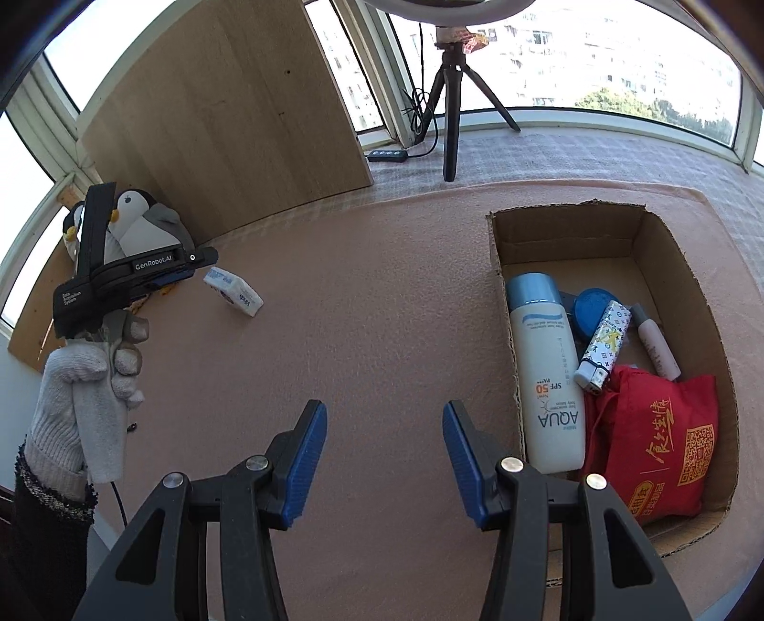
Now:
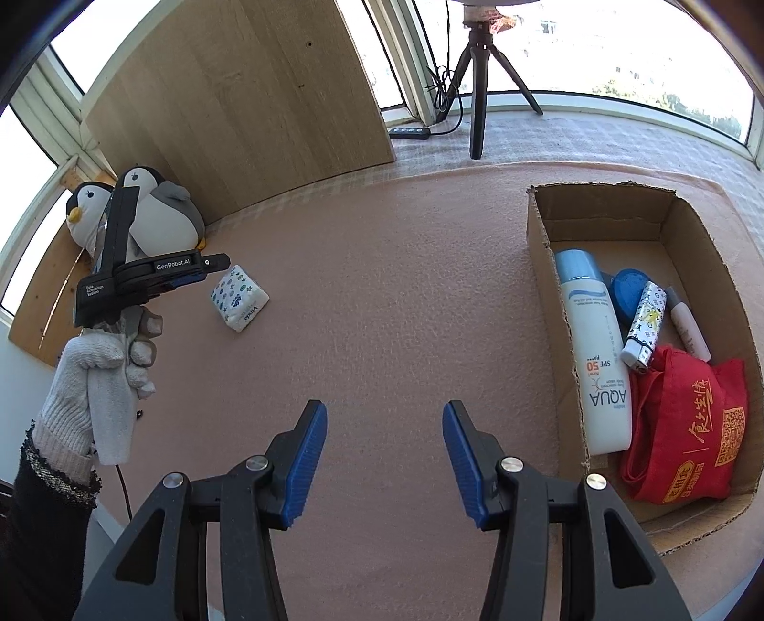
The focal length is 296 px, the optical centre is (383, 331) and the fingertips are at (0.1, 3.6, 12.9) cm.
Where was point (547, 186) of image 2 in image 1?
[507, 211]
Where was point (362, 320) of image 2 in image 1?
[333, 343]
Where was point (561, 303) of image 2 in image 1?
[508, 329]
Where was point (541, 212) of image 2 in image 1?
[498, 238]
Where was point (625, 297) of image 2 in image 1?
[586, 317]
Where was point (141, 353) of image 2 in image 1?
[125, 362]
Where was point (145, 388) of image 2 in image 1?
[133, 398]
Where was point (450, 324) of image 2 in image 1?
[412, 347]
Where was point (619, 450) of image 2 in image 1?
[571, 469]
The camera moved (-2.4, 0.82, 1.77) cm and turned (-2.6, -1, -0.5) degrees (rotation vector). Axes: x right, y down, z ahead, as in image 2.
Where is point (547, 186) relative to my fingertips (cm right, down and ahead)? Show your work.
Same point in image 1: (507, 211)
Lens distortion: too large to triangulate
Depth by eye ≈ 18.0 cm
Right of the camera ≈ 12.5 cm
Down from the camera ≈ -11.1 cm
From the fingertips = (right, down, depth) − fingertips = (12.5, -11.1, 18.0) − (0.1, 3.6, 12.9) = (12.4, -14.7, 5.1) cm
Would the fingertips close on that exact spot? no
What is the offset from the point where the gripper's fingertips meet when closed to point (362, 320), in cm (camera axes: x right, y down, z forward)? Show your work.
Same point in image 1: (333, 343)
Lens distortion: small
Corrected for the turn = (333, 343) rotated by (2.6, 1, 0.5) degrees = (338, 329)
Shift in x = 338 − 362 = -24 px
Pixels from centre = 338 − 383 = -45 px
Depth = (focal length × move right − pixels from centre × move ahead) / shift = (296 × (-2.4) − (-45) × 1.77) / (-24) = (-710.4 − (-79.65)) / (-24) = -630.75 / (-24) = 26.3 cm
Right of the camera = (x − centre x) × depth / focal length = (362 − 383) × 26.3 / 296 = -1.9 cm
Down from the camera = (y − centre y) × depth / focal length = (320 − 331) × 26.3 / 296 = -1.0 cm
From the fingertips = (right, down, depth) − fingertips = (-1.9, -1.0, 26.3) − (0.1, 3.6, 12.9) = (-2.0, -4.6, 13.4) cm
Would the fingertips close on that exact spot? no
